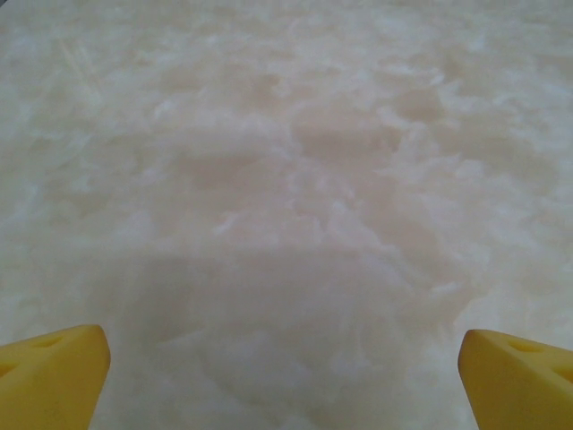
- point (x=168, y=340) distance from lens: 160 millimeters.
- depth of point (x=277, y=20): 303 millimeters.
- point (x=342, y=239) depth value: 190 millimeters.
- point (x=63, y=255) distance from lens: 182 millimeters.
- nearer the camera, point (x=182, y=193) or point (x=525, y=373): Point (x=525, y=373).
